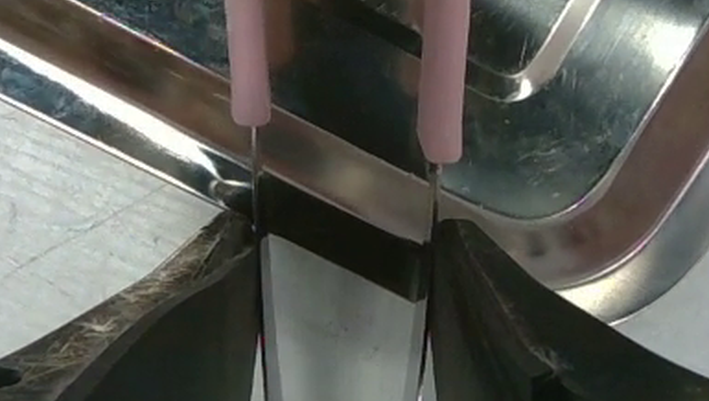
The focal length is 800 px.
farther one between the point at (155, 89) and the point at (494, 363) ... the point at (155, 89)
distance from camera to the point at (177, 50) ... 0.15 meters
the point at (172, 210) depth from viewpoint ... 0.16 meters
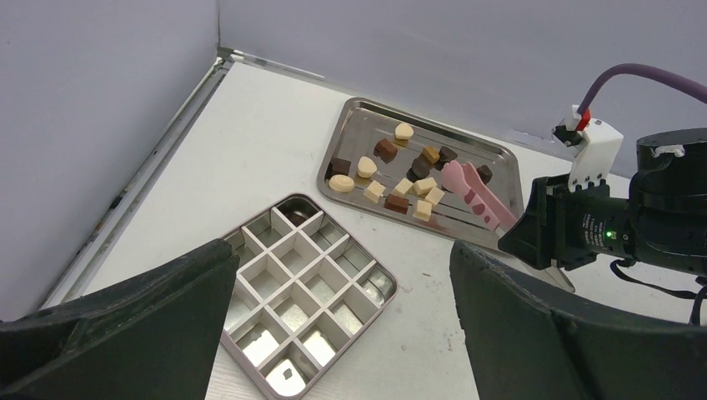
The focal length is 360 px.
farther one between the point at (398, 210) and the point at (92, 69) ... the point at (398, 210)
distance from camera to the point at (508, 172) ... 0.68 meters
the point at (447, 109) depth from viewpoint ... 0.75 meters
